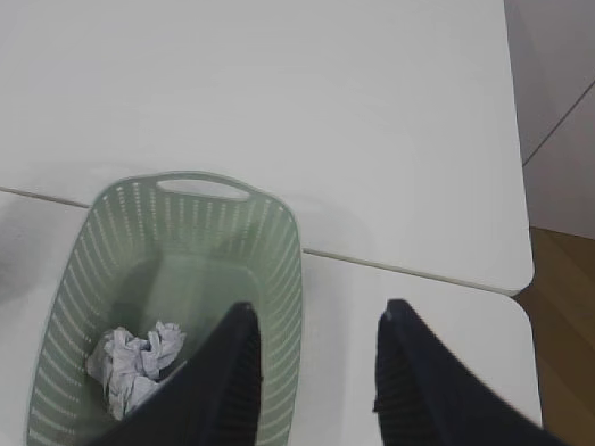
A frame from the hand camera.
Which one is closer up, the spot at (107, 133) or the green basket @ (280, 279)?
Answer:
green basket @ (280, 279)
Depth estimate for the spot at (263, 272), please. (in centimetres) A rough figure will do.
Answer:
47
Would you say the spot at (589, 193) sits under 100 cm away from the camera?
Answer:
No
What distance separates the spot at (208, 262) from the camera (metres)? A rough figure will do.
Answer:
0.48
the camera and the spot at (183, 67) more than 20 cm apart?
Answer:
Yes
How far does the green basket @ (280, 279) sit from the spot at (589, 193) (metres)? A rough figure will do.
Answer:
1.13
